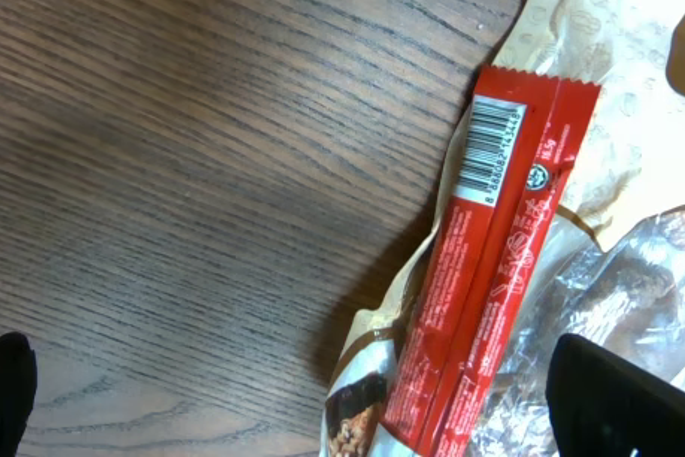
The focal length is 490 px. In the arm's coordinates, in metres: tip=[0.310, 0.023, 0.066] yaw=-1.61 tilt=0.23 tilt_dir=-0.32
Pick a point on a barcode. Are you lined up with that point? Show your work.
Barcode: pixel (497, 114)
Spot straight below the gripper: (268, 236)
Offset right in the image ≈ 0.069 m
Offset up in the image ≈ 0.043 m
Image right, in the arm's axes = (cos(yaw), sin(yaw)) = (cos(-1.61), sin(-1.61)) = (-0.039, -0.999)
Image up, in the arm's axes = (-sin(yaw), cos(yaw)) = (0.999, -0.039)
Move = offset right × image right + offset up × image up = 0.069 × (-0.039, -0.999) + 0.043 × (0.999, -0.039) = (0.040, -0.071) m
Goal = tip + move = (0.310, 0.023) + (0.040, -0.071) = (0.350, -0.048) m
Length of the move = √(0.040² + (-0.071)²) = 0.081 m
Lined up (within 0.02 m)? 0.081 ≥ 0.02, so no
